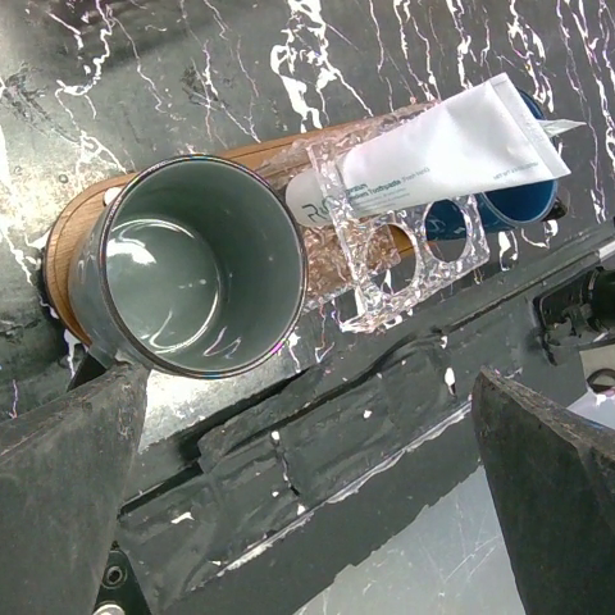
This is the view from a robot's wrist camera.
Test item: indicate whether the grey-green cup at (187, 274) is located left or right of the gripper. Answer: Left.
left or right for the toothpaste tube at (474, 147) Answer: Right.
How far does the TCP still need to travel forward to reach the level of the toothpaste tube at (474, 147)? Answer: 10.8 centimetres.
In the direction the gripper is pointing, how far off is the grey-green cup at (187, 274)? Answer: 12.3 centimetres.
